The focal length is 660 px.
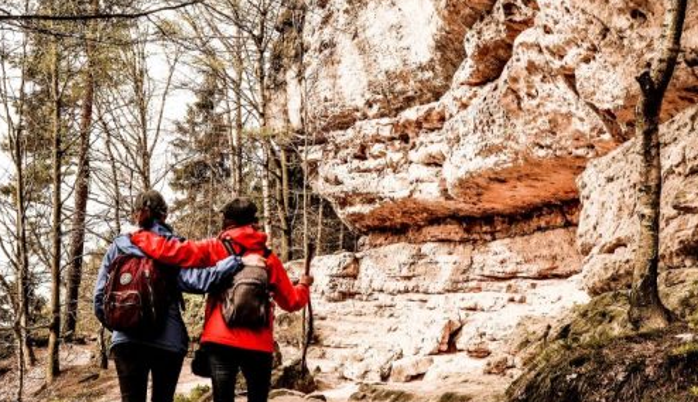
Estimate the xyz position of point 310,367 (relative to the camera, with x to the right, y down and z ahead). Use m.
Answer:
(-0.94, 3.92, 16.06)

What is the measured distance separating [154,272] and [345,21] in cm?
1479

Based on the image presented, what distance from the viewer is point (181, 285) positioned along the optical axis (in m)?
4.71

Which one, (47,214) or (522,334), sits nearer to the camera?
(522,334)

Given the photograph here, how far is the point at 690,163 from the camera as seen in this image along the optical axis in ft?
25.6

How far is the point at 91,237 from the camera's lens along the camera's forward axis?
50.9 feet

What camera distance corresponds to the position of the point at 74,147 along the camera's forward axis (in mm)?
16682

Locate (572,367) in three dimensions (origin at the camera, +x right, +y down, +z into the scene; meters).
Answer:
(1.25, 0.92, 3.82)

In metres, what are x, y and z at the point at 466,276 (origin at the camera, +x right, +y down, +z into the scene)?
(2.87, 1.82, 16.48)

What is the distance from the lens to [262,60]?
14028mm

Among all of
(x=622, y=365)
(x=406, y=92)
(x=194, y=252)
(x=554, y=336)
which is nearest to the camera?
(x=622, y=365)

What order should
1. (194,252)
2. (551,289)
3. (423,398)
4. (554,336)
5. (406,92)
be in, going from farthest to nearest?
(406,92) → (551,289) → (423,398) → (554,336) → (194,252)

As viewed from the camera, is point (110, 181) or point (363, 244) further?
point (363, 244)

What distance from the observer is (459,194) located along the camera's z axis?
15.7 metres

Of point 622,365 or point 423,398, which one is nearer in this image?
point 622,365

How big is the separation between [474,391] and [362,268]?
915 centimetres

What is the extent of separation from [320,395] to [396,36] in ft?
31.0

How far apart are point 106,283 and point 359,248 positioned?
15876 mm

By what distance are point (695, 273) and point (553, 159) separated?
236 inches

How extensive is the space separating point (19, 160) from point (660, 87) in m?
11.8

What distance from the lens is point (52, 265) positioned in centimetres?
1494

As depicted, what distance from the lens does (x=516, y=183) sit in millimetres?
14417

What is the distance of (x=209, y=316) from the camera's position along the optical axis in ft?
15.0
